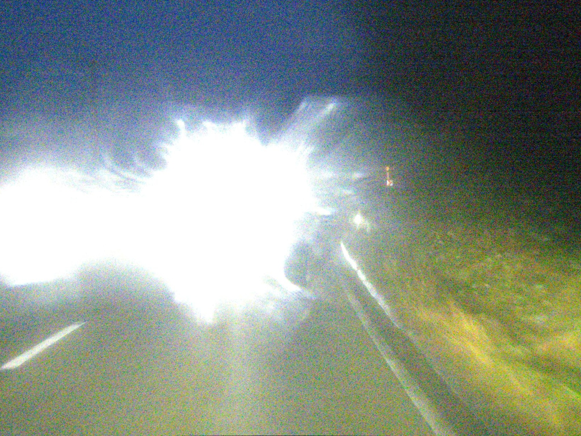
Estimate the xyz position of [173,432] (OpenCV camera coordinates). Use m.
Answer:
(-0.75, 1.36, 7.96)

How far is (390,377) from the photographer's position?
34.9 feet

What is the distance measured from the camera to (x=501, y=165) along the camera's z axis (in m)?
24.8

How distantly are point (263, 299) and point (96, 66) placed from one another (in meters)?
16.7

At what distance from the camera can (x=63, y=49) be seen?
1315 inches

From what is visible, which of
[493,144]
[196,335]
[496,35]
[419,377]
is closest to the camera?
[419,377]

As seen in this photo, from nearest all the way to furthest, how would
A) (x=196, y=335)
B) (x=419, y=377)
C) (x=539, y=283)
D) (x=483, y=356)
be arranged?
1. (x=483, y=356)
2. (x=419, y=377)
3. (x=196, y=335)
4. (x=539, y=283)

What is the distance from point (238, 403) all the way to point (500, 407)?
200 cm

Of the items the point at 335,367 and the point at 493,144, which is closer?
the point at 335,367

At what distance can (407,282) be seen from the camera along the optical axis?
18785mm

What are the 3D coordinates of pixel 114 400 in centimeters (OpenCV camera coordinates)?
(-131, 135, 927)

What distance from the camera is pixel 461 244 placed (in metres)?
21.7

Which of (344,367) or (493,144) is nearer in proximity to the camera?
(344,367)

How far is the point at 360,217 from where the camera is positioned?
43.4 m

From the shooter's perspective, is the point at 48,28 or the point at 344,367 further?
the point at 48,28

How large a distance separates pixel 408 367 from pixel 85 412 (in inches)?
134

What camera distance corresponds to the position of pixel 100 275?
111 ft

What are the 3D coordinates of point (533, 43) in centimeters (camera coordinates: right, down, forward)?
(402, -286, 2059)

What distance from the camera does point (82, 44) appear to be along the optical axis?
110 ft

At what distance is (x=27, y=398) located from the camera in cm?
927

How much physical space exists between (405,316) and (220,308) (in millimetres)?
2999

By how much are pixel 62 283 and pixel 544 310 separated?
73.5 ft

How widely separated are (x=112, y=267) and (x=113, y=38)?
20.2 feet
